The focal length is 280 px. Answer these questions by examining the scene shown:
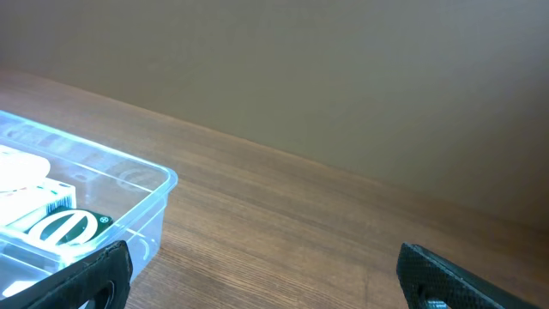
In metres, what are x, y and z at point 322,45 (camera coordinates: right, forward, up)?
(0.100, 0.545, 0.213)

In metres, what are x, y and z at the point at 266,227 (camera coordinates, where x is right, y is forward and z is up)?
(-0.008, 0.397, -0.106)

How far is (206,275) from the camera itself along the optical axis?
30.4 cm

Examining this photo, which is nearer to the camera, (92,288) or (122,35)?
(92,288)

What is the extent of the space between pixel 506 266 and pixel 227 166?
0.494m

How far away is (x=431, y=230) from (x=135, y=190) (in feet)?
1.581

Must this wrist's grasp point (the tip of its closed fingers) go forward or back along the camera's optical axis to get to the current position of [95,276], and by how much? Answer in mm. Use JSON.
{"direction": "back", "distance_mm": 20}

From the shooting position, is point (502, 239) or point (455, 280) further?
point (502, 239)

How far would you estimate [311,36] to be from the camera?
0.544 m

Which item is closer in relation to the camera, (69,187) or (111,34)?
(69,187)

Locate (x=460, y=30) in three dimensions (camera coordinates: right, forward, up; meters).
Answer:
(0.330, 0.483, 0.216)

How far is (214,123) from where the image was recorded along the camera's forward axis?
0.667 meters

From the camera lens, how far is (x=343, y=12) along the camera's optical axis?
1.687ft

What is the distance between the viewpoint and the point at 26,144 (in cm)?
33.9

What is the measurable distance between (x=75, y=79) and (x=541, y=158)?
1070 millimetres

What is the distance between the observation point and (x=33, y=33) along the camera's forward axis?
694 millimetres

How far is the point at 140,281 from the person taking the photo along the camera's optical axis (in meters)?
0.279

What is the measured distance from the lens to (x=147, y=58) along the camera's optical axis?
0.645 m

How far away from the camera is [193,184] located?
0.453m

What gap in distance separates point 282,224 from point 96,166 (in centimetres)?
25.5

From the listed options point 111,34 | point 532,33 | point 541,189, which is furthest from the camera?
point 111,34

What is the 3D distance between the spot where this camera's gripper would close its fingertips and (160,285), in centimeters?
23.9

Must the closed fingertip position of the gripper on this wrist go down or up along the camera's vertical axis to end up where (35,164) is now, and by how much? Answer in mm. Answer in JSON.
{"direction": "up", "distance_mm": 23}

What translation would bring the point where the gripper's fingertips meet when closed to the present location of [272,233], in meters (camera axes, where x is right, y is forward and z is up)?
(0.001, 0.294, -0.077)

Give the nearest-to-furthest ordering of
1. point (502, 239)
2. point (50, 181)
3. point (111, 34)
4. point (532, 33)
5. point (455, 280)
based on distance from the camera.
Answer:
point (455, 280), point (50, 181), point (532, 33), point (502, 239), point (111, 34)

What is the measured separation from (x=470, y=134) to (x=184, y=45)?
0.622 metres

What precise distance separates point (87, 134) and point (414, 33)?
0.633 metres
